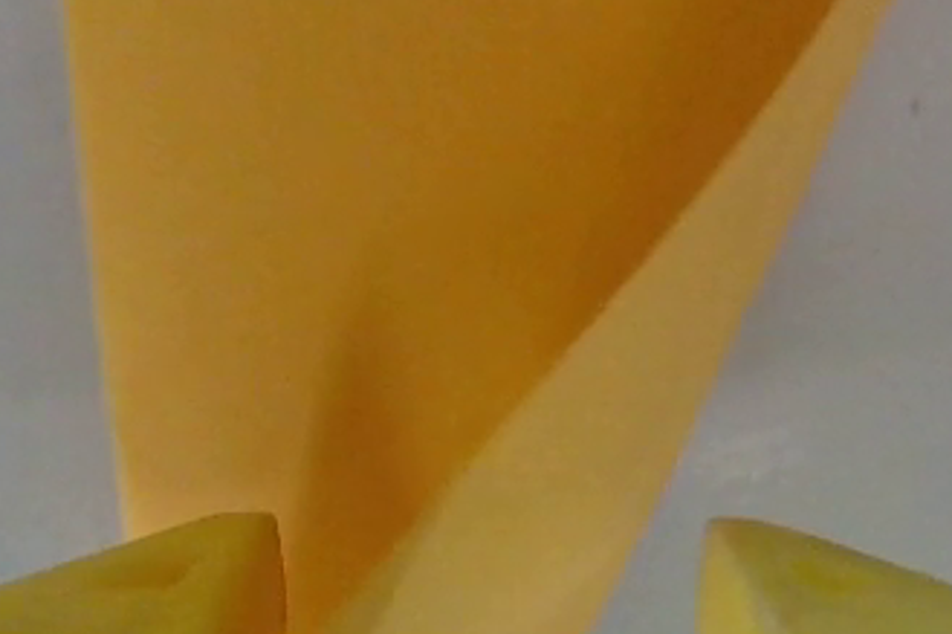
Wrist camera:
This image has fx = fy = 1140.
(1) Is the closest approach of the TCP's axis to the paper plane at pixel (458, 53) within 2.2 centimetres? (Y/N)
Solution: N.
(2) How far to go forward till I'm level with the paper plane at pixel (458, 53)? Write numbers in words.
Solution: Three centimetres.
